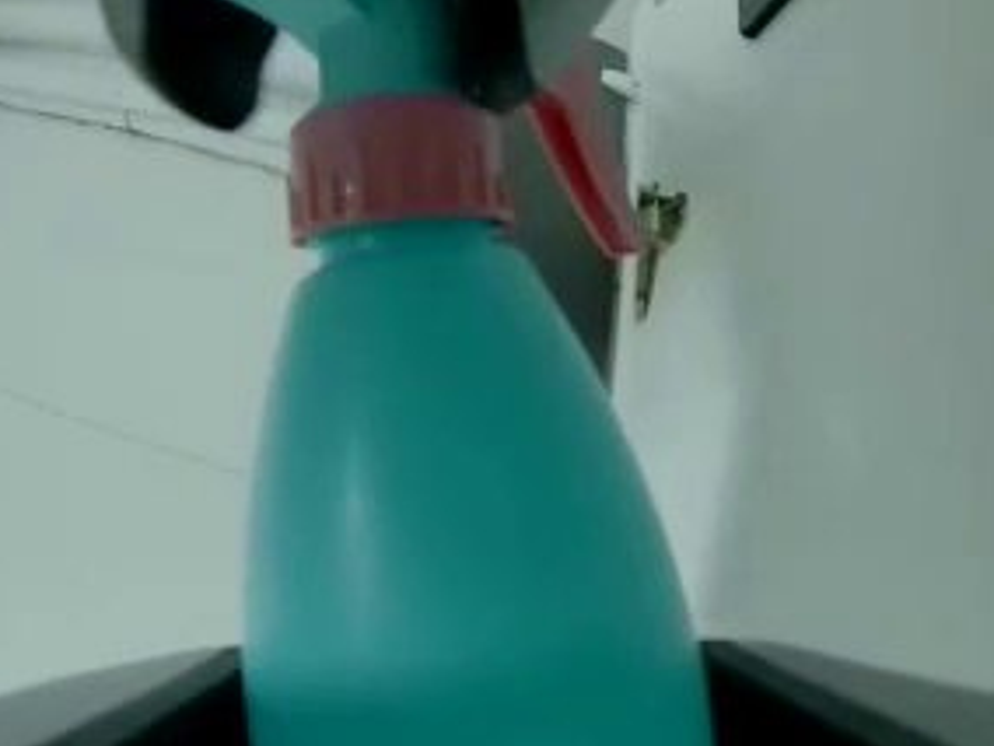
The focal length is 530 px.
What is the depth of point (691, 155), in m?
0.449
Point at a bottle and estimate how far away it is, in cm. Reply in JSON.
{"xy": [470, 653], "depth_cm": 6.0}
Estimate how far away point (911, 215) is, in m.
0.197
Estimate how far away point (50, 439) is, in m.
0.545
